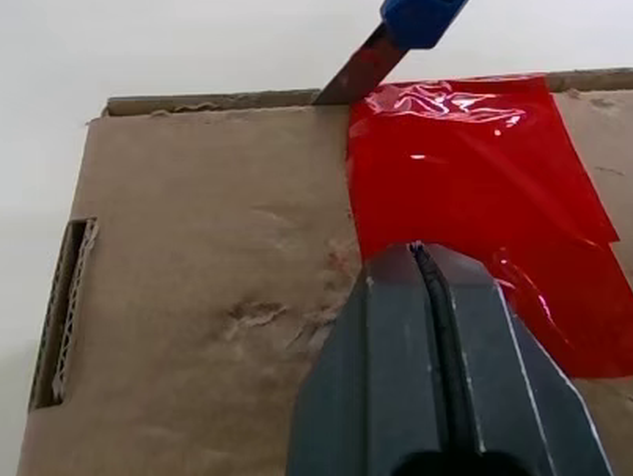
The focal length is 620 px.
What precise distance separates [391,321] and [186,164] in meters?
0.068

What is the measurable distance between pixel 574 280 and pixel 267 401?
58mm

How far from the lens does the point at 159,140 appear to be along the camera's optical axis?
0.128 meters

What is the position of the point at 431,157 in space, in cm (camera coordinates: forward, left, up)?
(12.5, -2.3, 1.6)

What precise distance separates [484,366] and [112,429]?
5.6 cm

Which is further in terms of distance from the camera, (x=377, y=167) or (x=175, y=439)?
(x=377, y=167)

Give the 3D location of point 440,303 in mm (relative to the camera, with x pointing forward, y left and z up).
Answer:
(73, -15, -8)

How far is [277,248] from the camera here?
4.41 inches

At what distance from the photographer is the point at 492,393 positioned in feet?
0.199

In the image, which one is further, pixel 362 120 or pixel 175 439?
pixel 362 120

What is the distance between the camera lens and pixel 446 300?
7.4cm

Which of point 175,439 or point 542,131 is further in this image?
point 542,131

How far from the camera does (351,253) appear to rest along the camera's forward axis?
11.1cm

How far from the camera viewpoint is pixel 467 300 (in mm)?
73

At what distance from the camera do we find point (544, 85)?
13.9 centimetres

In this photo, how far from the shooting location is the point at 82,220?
11.6 cm

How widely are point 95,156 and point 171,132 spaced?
0.016 m

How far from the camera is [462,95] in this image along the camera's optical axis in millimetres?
136

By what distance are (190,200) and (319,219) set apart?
25mm

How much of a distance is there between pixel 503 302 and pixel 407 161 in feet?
0.185

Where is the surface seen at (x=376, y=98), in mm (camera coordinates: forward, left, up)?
(135, -13, 31)
